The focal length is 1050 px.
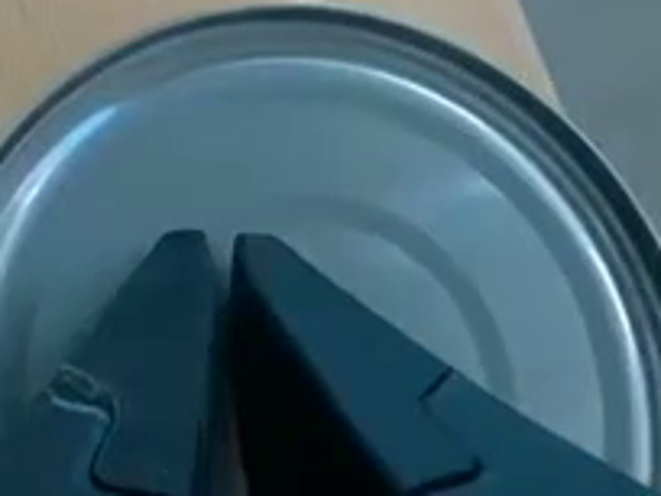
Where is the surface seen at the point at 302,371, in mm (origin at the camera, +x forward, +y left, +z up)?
(81, 2, -9)

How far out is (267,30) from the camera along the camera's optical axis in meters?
0.12

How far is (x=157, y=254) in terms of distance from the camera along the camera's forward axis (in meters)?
0.10

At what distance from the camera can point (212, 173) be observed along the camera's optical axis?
122 millimetres

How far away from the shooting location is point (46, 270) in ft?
0.38

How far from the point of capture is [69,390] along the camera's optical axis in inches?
2.84

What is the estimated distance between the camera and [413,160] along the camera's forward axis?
126 millimetres

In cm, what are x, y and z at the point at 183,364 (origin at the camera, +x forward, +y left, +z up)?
(7.7, 1.1, -0.8)

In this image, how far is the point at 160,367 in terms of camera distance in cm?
7.7

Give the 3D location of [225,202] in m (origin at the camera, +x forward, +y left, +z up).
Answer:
(0.122, 0.012, 0.005)

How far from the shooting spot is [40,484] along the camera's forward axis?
6.1 centimetres

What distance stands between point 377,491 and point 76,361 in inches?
0.92

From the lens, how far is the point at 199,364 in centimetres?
7.8

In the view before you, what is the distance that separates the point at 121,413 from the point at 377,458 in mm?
16
